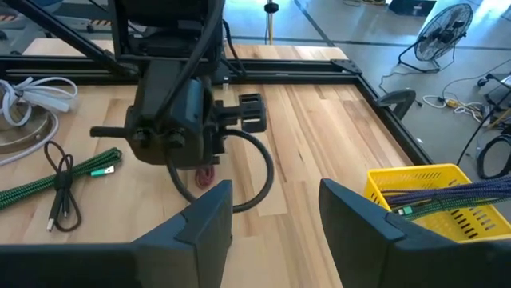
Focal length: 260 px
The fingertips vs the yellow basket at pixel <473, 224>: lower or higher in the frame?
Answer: higher
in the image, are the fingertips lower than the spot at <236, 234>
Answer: no
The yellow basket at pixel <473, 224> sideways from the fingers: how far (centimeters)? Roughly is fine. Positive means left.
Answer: -29
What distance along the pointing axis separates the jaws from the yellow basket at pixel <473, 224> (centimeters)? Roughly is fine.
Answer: 20
